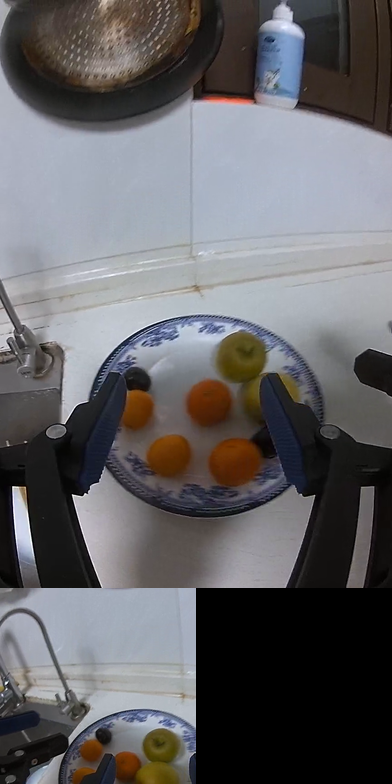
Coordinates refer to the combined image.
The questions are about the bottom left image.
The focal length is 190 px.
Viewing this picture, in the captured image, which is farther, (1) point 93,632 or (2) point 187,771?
(1) point 93,632

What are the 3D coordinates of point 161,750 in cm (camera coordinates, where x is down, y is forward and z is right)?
(8.0, 20.9, 7.6)

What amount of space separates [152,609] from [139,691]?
0.18 meters

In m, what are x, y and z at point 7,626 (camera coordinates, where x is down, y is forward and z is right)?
(-0.203, 0.566, -0.323)

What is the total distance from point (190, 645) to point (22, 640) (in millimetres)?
495

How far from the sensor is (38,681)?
0.60 meters

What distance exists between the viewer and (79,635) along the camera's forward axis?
42.3cm

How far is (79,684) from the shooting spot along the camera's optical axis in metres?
0.49

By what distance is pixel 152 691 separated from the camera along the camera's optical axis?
378mm

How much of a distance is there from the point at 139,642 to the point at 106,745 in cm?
20.2

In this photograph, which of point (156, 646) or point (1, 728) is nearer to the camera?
point (1, 728)

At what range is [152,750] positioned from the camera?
215 mm

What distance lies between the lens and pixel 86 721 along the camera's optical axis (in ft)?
1.22

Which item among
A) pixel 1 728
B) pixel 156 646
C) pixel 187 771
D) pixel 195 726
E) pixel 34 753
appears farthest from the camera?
pixel 156 646

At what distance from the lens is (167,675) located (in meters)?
0.34

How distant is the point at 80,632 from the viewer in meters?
0.42

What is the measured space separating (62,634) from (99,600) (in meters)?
0.14

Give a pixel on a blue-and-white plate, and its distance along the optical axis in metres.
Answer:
(192, 738), 0.237 metres
